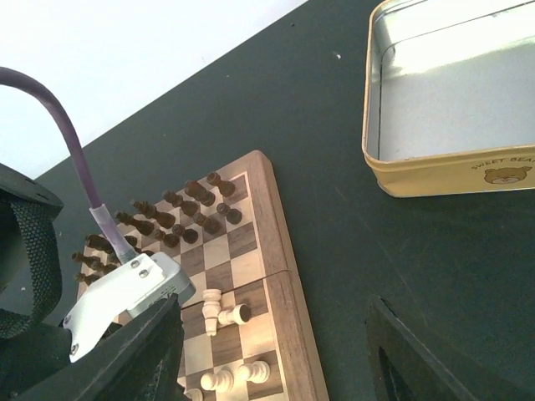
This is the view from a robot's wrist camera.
Operator: What advance is still needed to bring the fingertips level with the board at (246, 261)?
A) 17.5 cm
B) 106.5 cm
C) 32.0 cm
D) 58.4 cm
Robot: A
Operator: L/R offset to the board from the tips?
A) 2.2 cm right
B) 2.2 cm left
Robot: B
